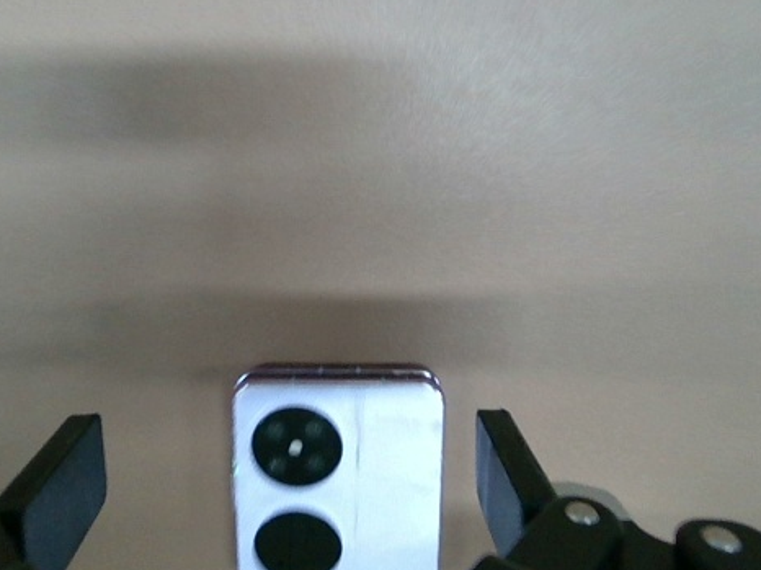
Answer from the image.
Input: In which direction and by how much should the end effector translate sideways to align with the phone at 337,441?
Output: Right by 1.3 centimeters
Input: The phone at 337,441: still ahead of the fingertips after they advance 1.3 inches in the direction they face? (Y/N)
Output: Y
